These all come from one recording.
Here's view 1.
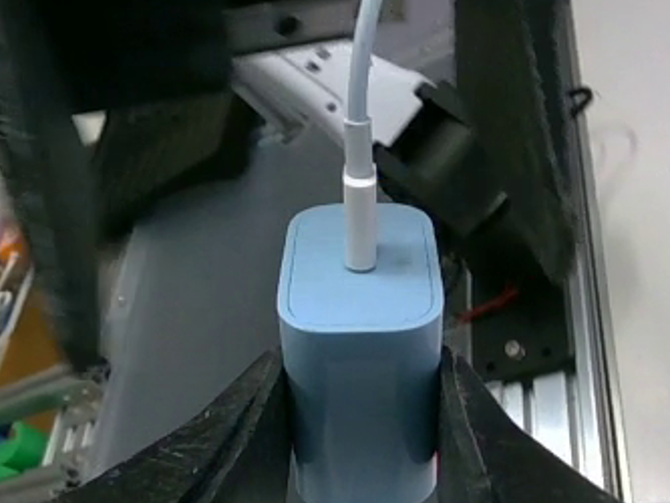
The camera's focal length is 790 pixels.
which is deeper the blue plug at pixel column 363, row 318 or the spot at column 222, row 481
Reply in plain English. The blue plug at pixel column 363, row 318 is the farther one.
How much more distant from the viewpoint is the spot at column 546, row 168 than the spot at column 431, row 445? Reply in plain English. Roughly 4.6 cm farther from the camera.
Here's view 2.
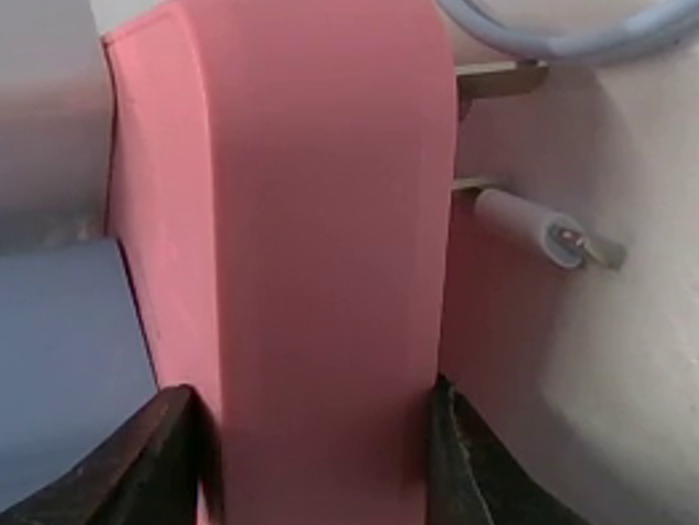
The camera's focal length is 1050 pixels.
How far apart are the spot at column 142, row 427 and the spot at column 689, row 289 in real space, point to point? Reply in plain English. Approximately 6.6 cm.
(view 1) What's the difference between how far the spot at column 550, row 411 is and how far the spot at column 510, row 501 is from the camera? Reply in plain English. By about 40.3 cm.
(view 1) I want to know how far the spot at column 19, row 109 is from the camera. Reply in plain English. About 13.4 cm from the camera.
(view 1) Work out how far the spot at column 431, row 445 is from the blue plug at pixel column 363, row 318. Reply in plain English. The distance is about 3.3 cm.
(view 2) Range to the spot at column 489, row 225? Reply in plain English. Roughly 15.0 cm from the viewpoint.
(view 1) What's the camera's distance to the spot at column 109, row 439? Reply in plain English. The spot at column 109, row 439 sits about 76.8 cm away.
